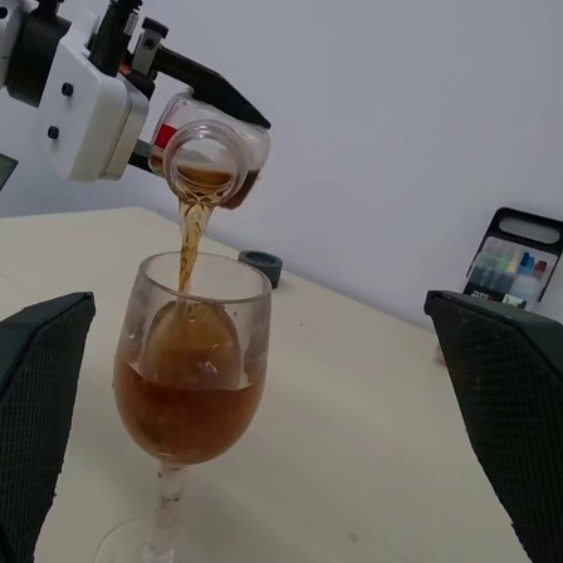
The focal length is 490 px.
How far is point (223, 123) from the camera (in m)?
0.240
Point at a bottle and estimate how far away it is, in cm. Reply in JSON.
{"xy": [210, 155], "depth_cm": 23.0}
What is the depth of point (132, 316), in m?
0.221
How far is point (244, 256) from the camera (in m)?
0.703
